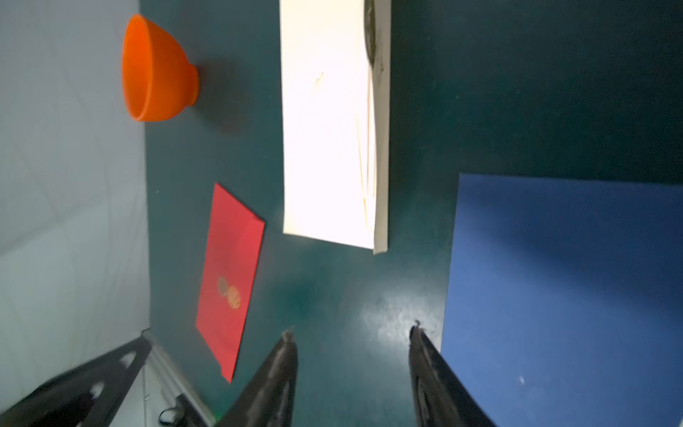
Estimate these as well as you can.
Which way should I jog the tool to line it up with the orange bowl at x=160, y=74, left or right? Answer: Left.
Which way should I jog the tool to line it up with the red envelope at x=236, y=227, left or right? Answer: Left.
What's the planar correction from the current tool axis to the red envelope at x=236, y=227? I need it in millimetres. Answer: 134 mm left; 55 mm down.
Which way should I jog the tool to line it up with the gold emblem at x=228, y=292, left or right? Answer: Left.
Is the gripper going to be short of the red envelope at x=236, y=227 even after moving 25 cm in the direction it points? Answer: No.
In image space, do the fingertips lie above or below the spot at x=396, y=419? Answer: Above.
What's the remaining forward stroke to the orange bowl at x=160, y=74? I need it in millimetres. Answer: 233 mm.
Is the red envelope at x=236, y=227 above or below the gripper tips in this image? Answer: Above.
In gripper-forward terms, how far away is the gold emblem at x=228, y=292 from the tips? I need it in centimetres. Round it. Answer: 16 cm.
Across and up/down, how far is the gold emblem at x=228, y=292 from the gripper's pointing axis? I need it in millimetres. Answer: 152 mm left; 133 mm down.
